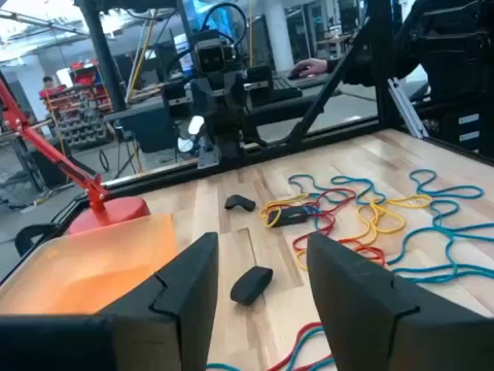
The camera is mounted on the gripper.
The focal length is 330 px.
The width across the small black block located at 249,287 works out to 0.9 inches.
Based on the photo, the length of the small black block located at 249,287 is estimated at 1.7 inches.
